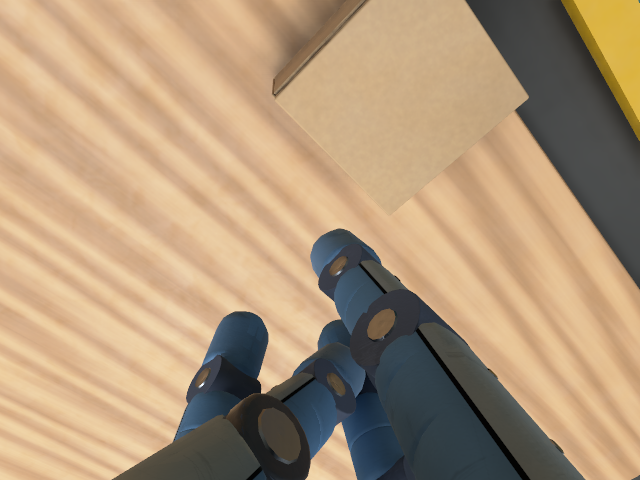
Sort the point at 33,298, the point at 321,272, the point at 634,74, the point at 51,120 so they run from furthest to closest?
the point at 33,298
the point at 634,74
the point at 51,120
the point at 321,272

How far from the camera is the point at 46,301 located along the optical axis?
54.4cm

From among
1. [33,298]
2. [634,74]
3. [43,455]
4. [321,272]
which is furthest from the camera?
[43,455]

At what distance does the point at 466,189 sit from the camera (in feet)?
1.70

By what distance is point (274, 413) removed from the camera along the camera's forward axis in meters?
0.08

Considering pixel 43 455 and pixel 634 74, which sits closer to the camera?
pixel 634 74

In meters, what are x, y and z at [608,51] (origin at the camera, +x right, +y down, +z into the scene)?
(0.308, -0.201, 0.458)

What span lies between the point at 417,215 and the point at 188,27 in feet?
1.06

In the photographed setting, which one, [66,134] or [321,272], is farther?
[66,134]

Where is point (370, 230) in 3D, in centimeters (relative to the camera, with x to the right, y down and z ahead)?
(6.3, -1.2, 53.4)

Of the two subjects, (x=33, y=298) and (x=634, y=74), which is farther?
(x=33, y=298)

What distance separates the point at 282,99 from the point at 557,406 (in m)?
0.70

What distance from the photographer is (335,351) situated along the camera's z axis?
12.7 cm

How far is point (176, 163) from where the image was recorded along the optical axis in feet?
1.55

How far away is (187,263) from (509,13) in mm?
460

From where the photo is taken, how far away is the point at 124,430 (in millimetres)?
667

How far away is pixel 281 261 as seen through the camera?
1.787 feet

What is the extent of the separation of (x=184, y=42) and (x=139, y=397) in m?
0.50

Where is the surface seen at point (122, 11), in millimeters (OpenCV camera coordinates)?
(-184, -213, 400)

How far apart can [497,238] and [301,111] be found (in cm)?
33.0

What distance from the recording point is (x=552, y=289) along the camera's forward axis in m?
0.60

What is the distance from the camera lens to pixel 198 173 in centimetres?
48.1

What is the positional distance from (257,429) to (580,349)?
0.74 m
